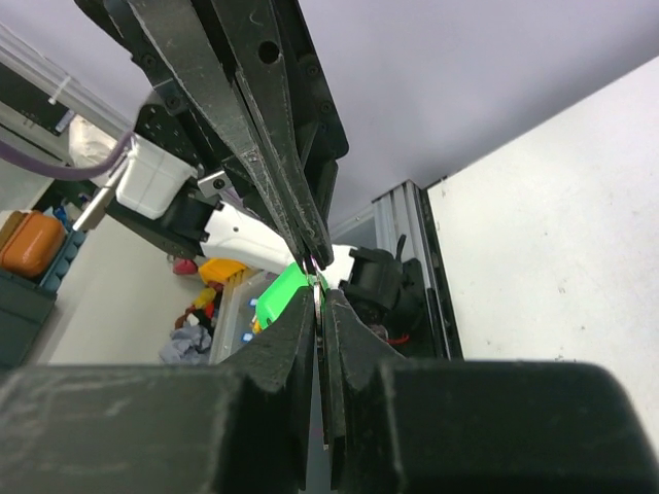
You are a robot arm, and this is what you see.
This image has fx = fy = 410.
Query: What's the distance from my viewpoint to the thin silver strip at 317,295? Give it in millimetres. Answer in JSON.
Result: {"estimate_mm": 137}
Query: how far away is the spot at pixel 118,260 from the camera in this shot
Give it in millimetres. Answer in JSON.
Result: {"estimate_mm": 2487}
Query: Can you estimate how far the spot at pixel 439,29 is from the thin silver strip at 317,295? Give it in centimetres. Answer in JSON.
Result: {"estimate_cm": 56.3}
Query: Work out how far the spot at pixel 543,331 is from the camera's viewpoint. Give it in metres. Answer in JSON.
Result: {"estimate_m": 0.466}
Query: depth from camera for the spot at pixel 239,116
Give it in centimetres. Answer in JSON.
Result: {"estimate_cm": 14.7}
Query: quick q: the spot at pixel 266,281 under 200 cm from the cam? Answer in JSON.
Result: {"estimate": true}
